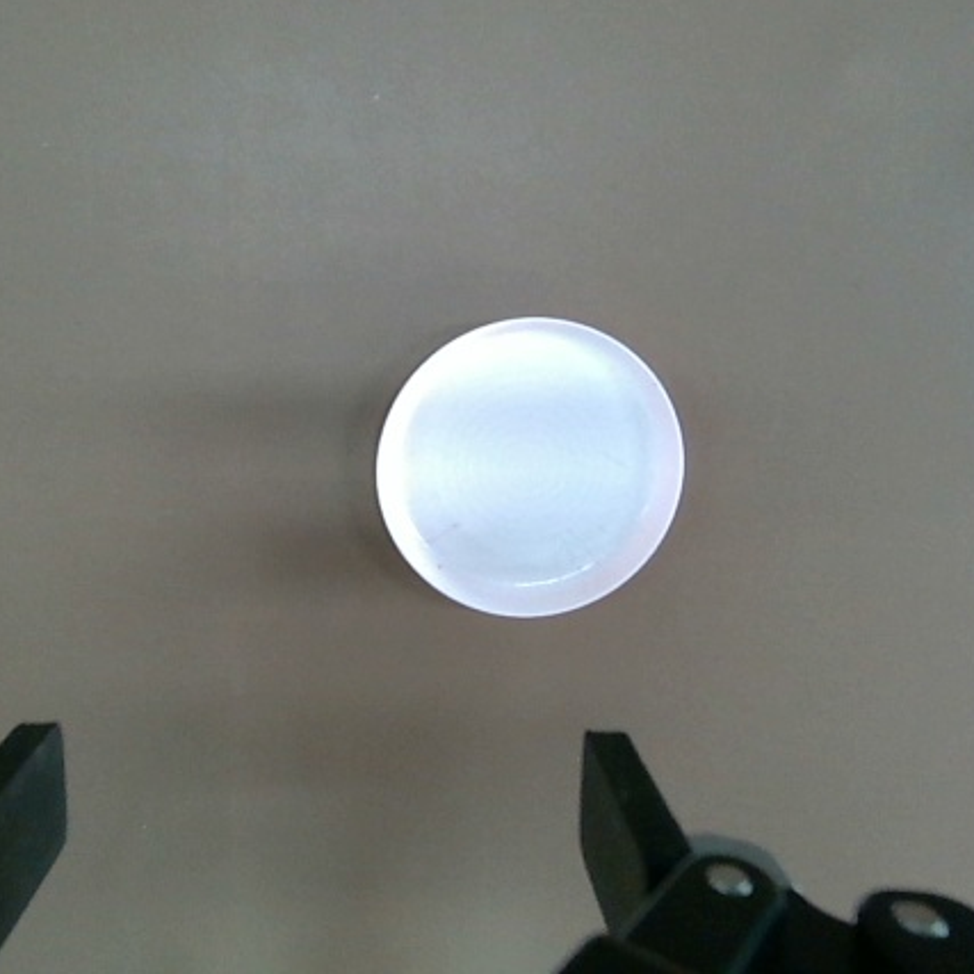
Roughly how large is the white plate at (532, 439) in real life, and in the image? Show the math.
Physical size ≈ 18.5 cm
Opposite edges: (421, 574), (638, 358)
Size in the image = √((638 − 421)² + (574 − 358)²) = 306 px
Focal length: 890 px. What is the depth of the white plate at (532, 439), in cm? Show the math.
Distance = focal length × physical size ÷ size in the image = 890 × 18.5 ÷ 306 = 53.8 cm
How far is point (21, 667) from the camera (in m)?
0.57
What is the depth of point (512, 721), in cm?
58.3
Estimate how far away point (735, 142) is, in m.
0.51
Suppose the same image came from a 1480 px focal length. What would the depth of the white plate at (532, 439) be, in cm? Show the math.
Distance = focal length × physical size ÷ size in the image = 1480 × 18.5 ÷ 306 = 89.5 cm
